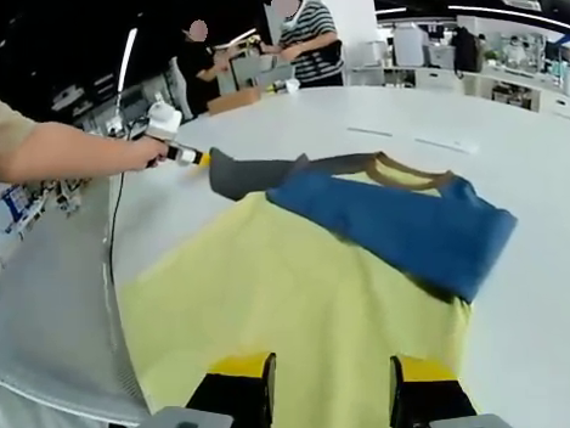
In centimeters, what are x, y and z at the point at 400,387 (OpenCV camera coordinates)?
(3.8, 6.1, 6.9)

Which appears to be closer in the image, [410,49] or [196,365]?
[196,365]

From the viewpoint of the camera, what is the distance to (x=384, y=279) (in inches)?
7.97

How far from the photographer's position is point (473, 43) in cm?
134.2

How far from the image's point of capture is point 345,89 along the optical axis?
3.663ft

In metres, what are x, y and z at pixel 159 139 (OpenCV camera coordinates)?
(-0.257, -0.152, 0.464)

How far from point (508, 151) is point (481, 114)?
28.0cm

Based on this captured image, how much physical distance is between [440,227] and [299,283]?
0.498ft

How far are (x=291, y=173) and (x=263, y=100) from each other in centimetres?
114.5

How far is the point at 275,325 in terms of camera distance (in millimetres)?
197

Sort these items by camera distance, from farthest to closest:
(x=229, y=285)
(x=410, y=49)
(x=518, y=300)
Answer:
(x=410, y=49) → (x=229, y=285) → (x=518, y=300)

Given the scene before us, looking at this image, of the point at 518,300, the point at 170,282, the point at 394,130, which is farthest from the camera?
the point at 394,130

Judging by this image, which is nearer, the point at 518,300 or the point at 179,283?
the point at 518,300

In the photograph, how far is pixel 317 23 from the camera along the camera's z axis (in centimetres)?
128.2

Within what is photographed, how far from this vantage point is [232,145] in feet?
2.270

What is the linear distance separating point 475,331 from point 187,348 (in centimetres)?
23.9

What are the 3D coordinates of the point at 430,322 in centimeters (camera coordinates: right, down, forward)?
(10.5, 8.0, 15.5)

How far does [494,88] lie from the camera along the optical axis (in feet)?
9.664

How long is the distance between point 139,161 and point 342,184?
37.5cm

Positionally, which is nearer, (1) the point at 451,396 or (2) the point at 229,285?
(1) the point at 451,396

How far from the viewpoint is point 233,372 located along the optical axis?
77mm

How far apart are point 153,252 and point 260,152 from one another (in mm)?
323

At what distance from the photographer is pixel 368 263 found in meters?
0.222
